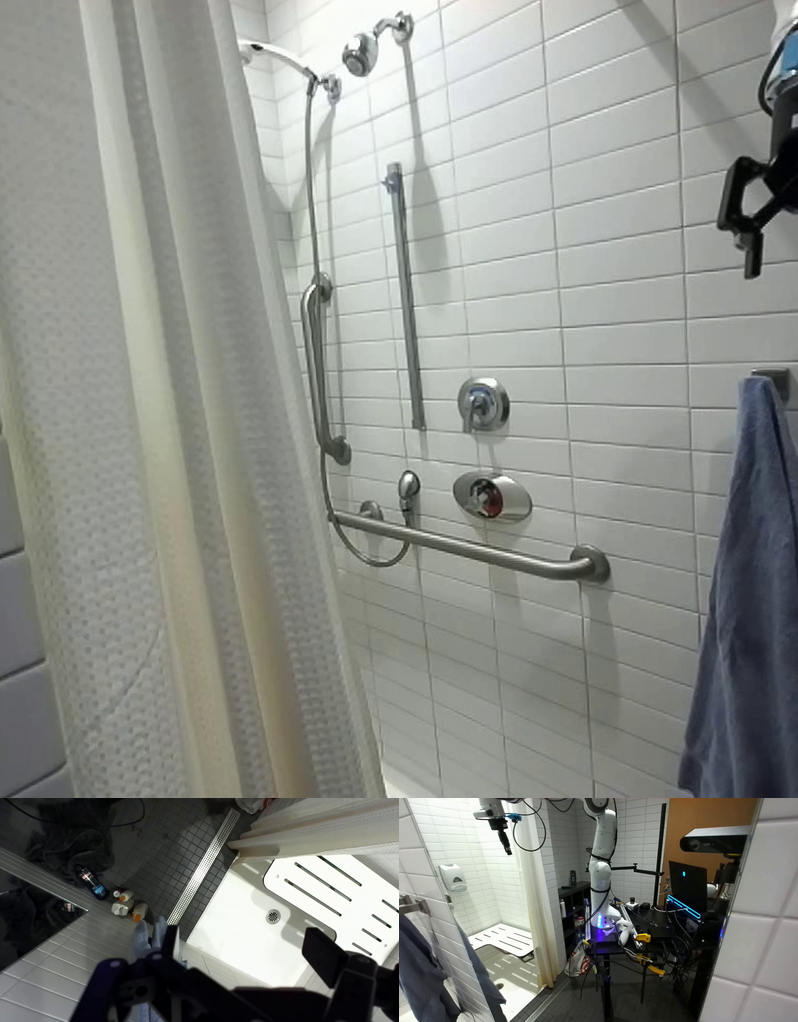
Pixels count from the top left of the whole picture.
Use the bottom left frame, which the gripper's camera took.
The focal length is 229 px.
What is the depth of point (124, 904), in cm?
130.0
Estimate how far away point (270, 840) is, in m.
0.991
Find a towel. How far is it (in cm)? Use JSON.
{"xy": [142, 934], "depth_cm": 85.2}
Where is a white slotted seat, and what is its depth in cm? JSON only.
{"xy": [327, 891], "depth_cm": 114.3}
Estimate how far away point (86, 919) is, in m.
1.082
